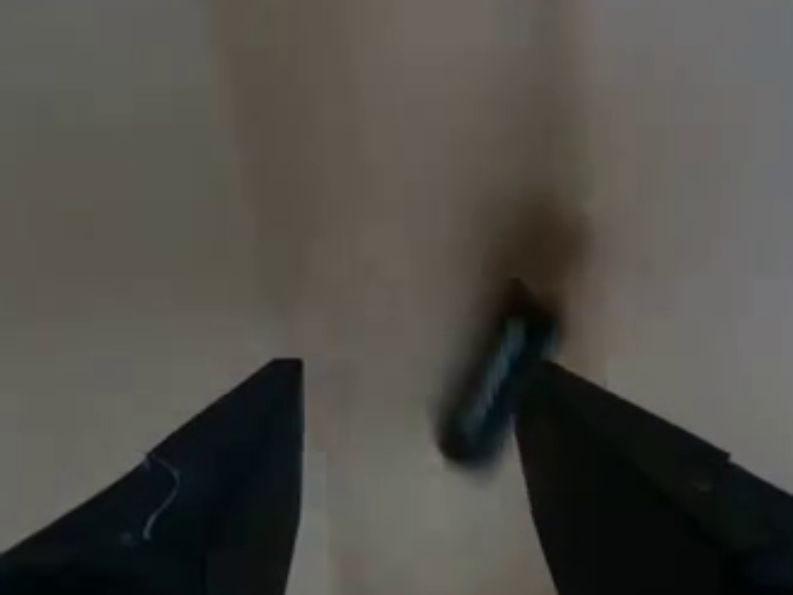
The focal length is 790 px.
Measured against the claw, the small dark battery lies right.
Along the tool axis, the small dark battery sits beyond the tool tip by 1.5 cm.
